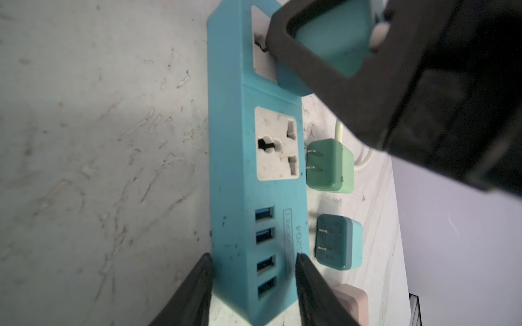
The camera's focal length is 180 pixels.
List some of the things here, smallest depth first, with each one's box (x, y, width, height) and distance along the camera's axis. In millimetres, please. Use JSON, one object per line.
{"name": "blue power strip", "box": [207, 0, 103, 325], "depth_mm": 86}
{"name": "green power adapter", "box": [306, 139, 48, 55], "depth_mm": 154}
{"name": "teal power adapter", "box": [315, 214, 48, 56], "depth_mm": 155}

